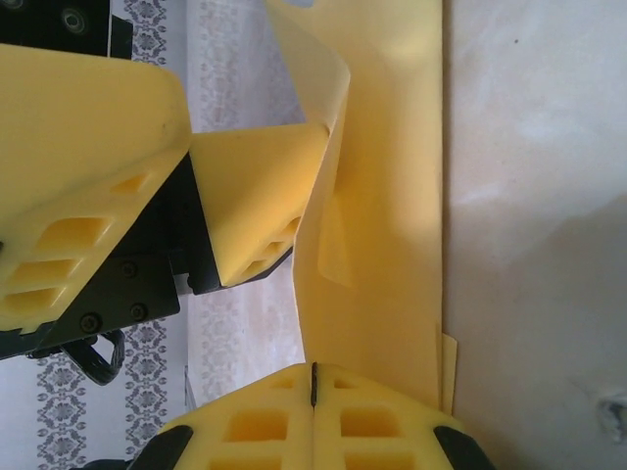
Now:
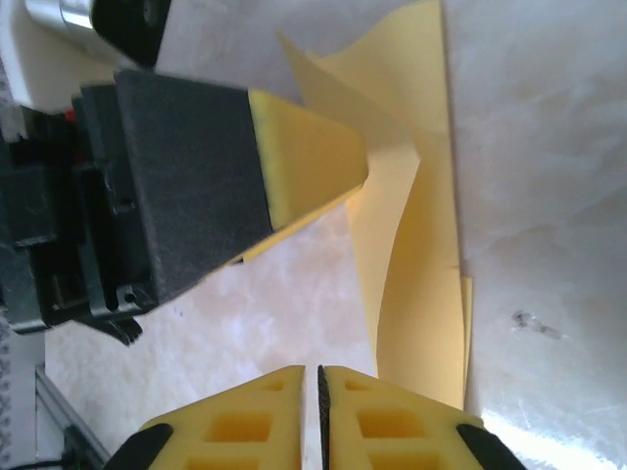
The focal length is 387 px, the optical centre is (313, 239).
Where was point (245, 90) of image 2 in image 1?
moved
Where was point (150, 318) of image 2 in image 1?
[229, 333]
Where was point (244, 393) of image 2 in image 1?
on the gripper
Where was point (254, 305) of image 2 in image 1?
[283, 327]
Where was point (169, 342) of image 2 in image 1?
[238, 360]
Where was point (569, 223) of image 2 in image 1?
out of view
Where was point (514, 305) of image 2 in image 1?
[598, 375]
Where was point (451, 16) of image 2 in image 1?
out of view
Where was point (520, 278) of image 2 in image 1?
[609, 312]
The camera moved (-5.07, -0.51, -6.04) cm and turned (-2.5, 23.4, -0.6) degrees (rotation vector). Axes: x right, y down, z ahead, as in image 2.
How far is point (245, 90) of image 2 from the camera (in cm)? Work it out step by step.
Same point in image 1: it moved, so can't triangulate
Depth ~ 9.4 cm
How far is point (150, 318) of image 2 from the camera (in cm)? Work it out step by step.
Same point in image 1: (229, 333)
Lens distortion: small
Without the rotation = (229, 333) rotated by (2.5, -23.4, 0.6) degrees = (36, 330)
Disparity in x = 36 - 150 = -114 px
Pixels from centre = 36 - 313 = -277 px
Depth = (focal length * move right - pixels from centre * move ahead) / disparity = (387 * (-5.07) - (-277) * (-6.04)) / (-114) = (-1962.09 - 1673.08) / (-114) = -3635.17 / (-114) = 31.9 cm
